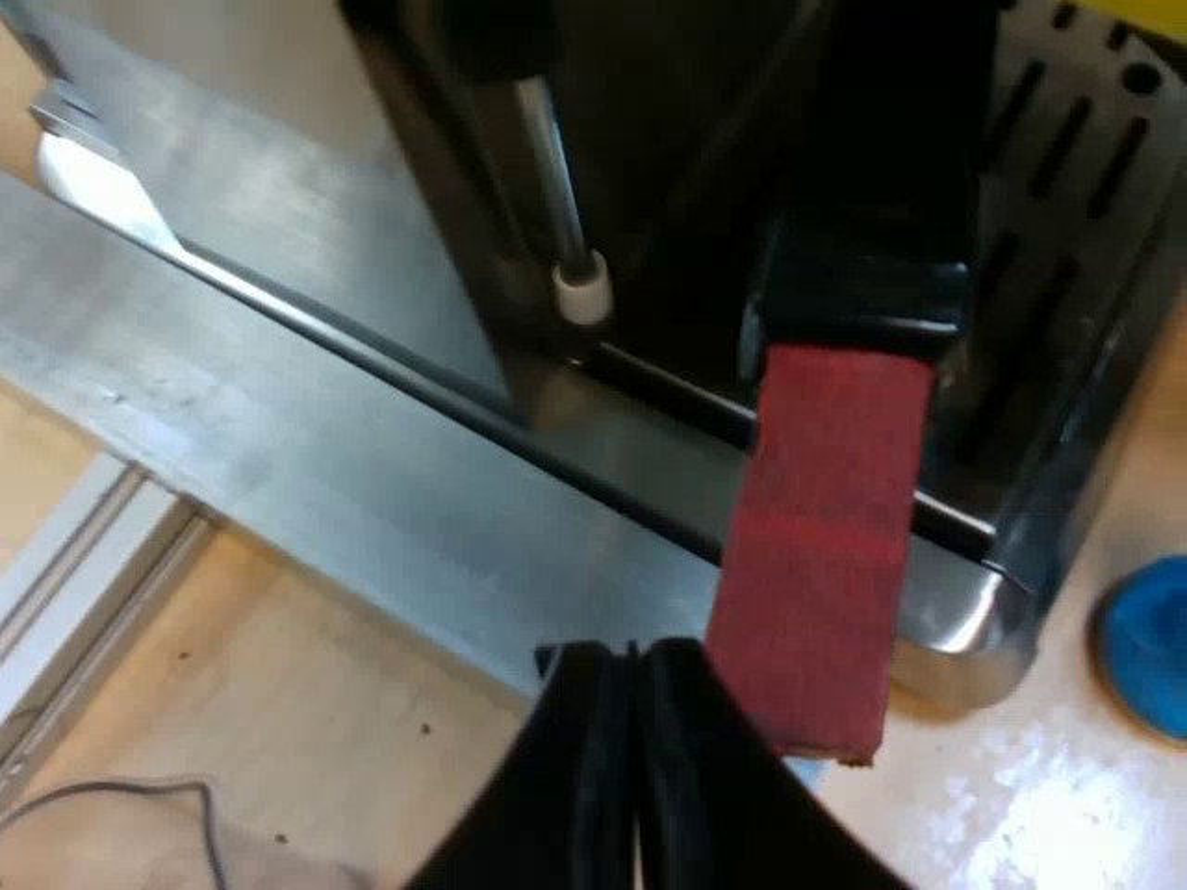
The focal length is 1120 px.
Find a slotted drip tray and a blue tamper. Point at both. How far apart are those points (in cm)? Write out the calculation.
Slotted drip tray: pixel (1076, 203), depth ≈ 29.2 cm
Blue tamper: pixel (1147, 642), depth ≈ 28.7 cm
Gap across the image ≈ 11.4 cm
Depth gap = 29.2 - 28.7 = 0.5 cm
Total distance = √(gap across the image² + depth gap²) = √(11.4² + 0.5²) = 11.4 cm
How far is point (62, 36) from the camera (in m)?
0.239
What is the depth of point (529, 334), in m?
0.268
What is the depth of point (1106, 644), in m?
0.297
